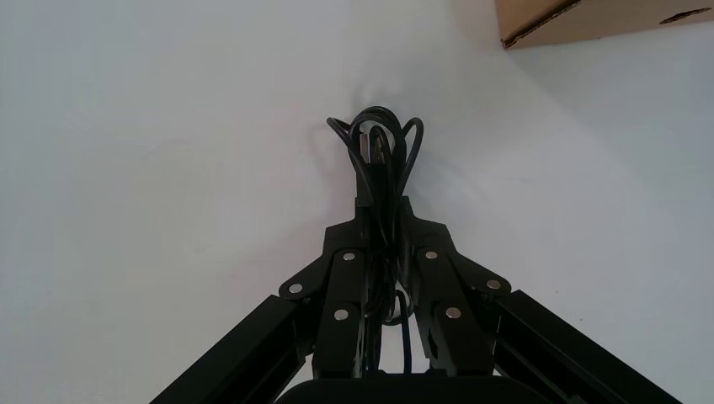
Question: How far into the scene is the spot at pixel (119, 265), counting from the camera in mm? Roughly is fine. Digits only.
Answer: 151

Question: Which is nearer to the camera, would you say: the spot at pixel (653, 248) or the spot at pixel (30, 337)?
Answer: spot at pixel (30, 337)

Question: Estimate how far from the lens the spot at pixel (613, 223) is. Use mm. Roughly is fine. Digits only.
Answer: 199

Question: Please tell me the depth of the spot at pixel (250, 356) as seen from the camera. Use mm. Roughly is fine. Digits only.
Answer: 80

Question: what is distance between the spot at pixel (30, 337) and the spot at pixel (119, 265)
Use mm. Roughly is fine. Digits only.
Answer: 43

